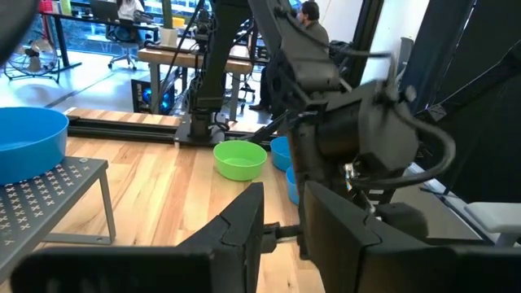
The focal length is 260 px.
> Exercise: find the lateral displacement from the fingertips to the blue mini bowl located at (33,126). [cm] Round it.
From here, 30 centimetres left.
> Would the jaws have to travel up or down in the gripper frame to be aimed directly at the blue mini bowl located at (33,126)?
Move down.
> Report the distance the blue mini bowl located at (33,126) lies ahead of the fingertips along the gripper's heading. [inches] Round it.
Still 9 inches.
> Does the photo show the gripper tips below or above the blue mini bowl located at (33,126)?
The gripper tips appear below the blue mini bowl located at (33,126) in the photo.
